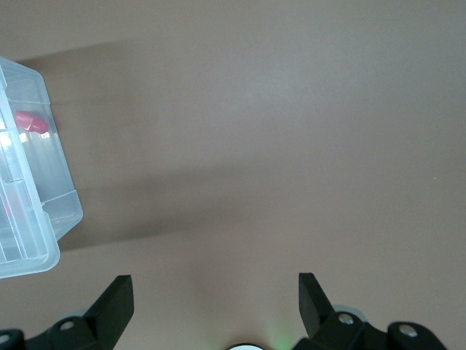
Q: How much further along its pointing direction must the tool tip go to reach the level of the box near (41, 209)? A rough figure will do.
A: 31 cm
Q: Quick one: lateral offset from the jaws to the box? A rough figure will do.
A: left by 32 cm
